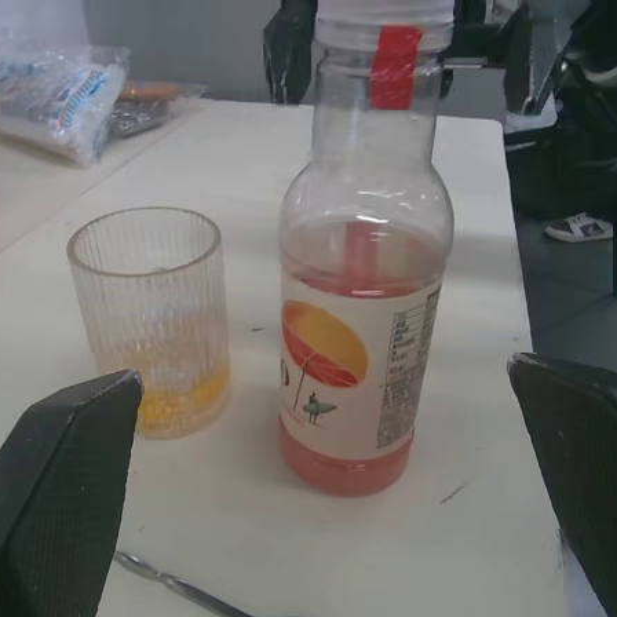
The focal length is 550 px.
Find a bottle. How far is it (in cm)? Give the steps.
Position in the image: (367, 219)
Edge pixels: (281, 247), (449, 247)
Span in the image = 449 - 281 = 168 px
True span ≈ 5.7 cm
Depth = focal length × true span / span in the image = 550 × 5.7 / 168 = 18.7 cm
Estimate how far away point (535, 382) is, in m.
0.091
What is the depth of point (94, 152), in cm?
56.3
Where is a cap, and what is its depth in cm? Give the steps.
Position in the image: (349, 24)
Edge pixels: (317, 26), (452, 26)
Span in the image = 452 - 317 = 135 px
True span ≈ 3.9 cm
Depth = focal length × true span / span in the image = 550 × 3.9 / 135 = 15.9 cm
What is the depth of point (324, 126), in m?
0.171
